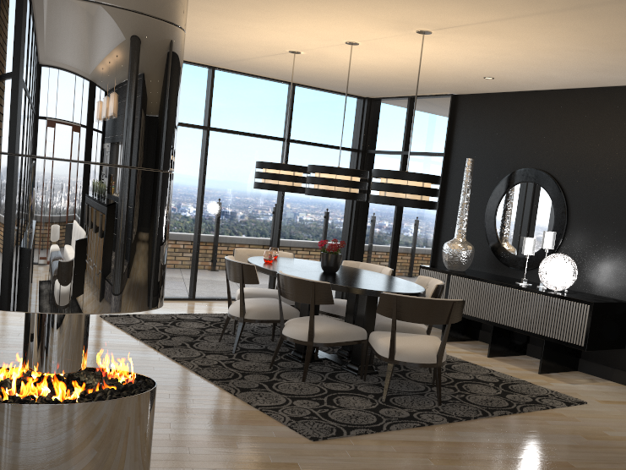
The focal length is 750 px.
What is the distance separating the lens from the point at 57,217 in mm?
2869

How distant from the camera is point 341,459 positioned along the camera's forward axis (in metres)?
4.11

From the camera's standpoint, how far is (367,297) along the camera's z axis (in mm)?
6028

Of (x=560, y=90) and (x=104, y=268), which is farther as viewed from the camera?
(x=560, y=90)

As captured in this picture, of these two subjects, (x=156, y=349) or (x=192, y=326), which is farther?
(x=192, y=326)

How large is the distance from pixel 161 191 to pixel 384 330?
3.44 meters

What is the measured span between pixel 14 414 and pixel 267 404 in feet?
7.44

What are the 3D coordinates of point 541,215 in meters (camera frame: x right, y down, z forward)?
(2.35, -0.20, 7.64)

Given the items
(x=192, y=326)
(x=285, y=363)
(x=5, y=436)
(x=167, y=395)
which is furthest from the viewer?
(x=192, y=326)

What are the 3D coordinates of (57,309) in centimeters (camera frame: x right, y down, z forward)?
(-99, 29, 290)

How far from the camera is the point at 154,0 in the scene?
9.85 ft

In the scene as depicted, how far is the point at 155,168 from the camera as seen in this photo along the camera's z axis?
3110 millimetres

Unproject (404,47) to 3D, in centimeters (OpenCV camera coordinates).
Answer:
(77, -158, 642)

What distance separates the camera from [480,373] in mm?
6541

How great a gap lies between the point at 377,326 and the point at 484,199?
2.77 metres

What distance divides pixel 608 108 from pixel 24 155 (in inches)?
230

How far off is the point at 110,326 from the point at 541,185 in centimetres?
451

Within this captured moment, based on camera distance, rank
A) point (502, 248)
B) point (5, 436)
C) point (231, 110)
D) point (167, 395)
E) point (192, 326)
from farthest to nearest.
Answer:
point (231, 110), point (502, 248), point (192, 326), point (167, 395), point (5, 436)

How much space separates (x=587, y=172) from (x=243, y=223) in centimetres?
406

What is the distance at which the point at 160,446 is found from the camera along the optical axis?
13.2 feet

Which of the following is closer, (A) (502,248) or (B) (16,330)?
(B) (16,330)

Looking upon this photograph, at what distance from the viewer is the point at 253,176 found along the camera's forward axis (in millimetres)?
9232

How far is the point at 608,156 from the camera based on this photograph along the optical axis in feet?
23.2
